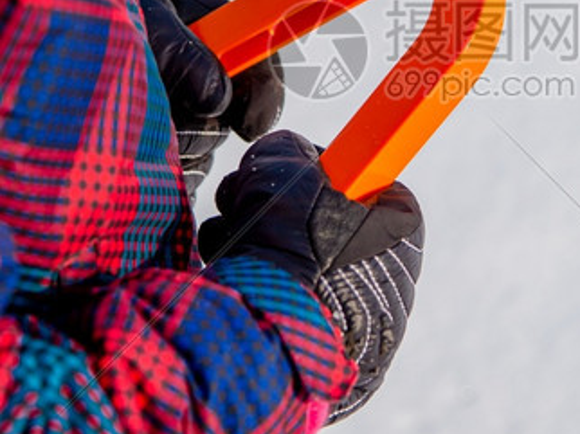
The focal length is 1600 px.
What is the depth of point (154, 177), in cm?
72.3
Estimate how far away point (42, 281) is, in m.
0.67
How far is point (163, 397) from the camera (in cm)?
64.1
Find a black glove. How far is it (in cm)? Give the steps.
Pixel: (325, 247)
Edge pixels: (245, 153), (400, 341)
Apparent span = √((400 − 245)² + (341 − 153)²) = 244 px
Real span ≈ 11.5 cm
Distance from the camera = focal length × real span ÷ apparent span = 1600 × 11.5 ÷ 244 = 75.4 cm
